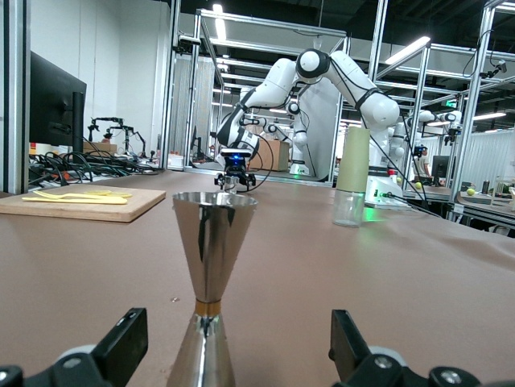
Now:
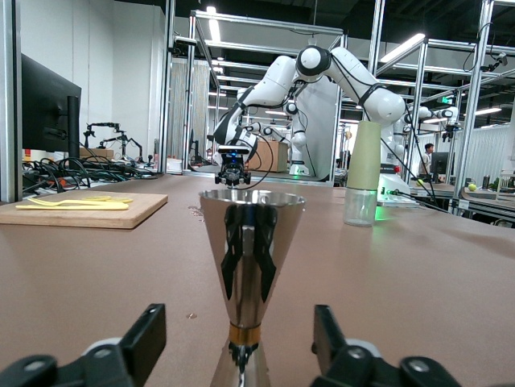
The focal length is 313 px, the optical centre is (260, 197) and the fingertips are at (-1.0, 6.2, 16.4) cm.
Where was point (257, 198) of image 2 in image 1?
[221, 200]
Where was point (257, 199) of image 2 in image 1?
[221, 201]
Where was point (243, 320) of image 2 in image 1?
[207, 297]
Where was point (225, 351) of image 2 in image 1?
[192, 322]
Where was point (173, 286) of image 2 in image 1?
[162, 274]
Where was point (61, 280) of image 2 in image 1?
[62, 266]
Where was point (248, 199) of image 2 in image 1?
[214, 201]
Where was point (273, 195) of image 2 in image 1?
[233, 197]
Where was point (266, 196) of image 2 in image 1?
[229, 198]
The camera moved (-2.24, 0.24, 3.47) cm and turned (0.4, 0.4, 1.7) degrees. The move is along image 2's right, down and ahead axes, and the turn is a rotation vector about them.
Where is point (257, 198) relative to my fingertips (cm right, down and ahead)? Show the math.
Match in image 1: (221, 200)
Lens distortion: small
Corrected for the turn = (221, 200) rotated by (-0.4, -0.4, -1.7) degrees = (219, 203)
Parallax in x = 219 - 257 = -38 px
Pixels from centre = 219 - 260 = -41 px
Depth = (focal length × move right - pixels from centre × move ahead) / parallax = (313 × (-2.24) - (-41) × 3.47) / (-38) = (-701.12 - (-142.27)) / (-38) = -558.85 / (-38) = 14.7 cm
Right of the camera = (x - centre x) × depth / focal length = (257 - 260) × 14.7 / 313 = -0.1 cm
Down from the camera = (y - centre y) × depth / focal length = (198 - 197) × 14.7 / 313 = 0.0 cm
Offset = (right, down, depth) - fingertips = (-0.1, 0.0, 14.7) - (-1.0, 6.2, 16.4) = (0.9, -6.2, -1.7) cm
Is that point where the fingertips would close? no
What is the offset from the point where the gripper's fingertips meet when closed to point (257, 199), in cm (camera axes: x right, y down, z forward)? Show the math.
Match in image 1: (221, 201)
Lens distortion: small
Corrected for the turn = (221, 201) rotated by (-0.4, -0.4, -1.7) degrees = (219, 204)
Parallax in x = 219 - 257 = -38 px
Pixels from centre = 219 - 260 = -41 px
Depth = (focal length × move right - pixels from centre × move ahead) / parallax = (313 × (-2.24) - (-41) × 3.47) / (-38) = (-701.12 - (-142.27)) / (-38) = -558.85 / (-38) = 14.7 cm
Right of the camera = (x - centre x) × depth / focal length = (257 - 260) × 14.7 / 313 = -0.1 cm
Down from the camera = (y - centre y) × depth / focal length = (199 - 197) × 14.7 / 313 = 0.1 cm
Offset = (right, down, depth) - fingertips = (-0.1, 0.1, 14.7) - (-1.0, 6.2, 16.4) = (0.9, -6.1, -1.7) cm
Is that point where the fingertips would close? no
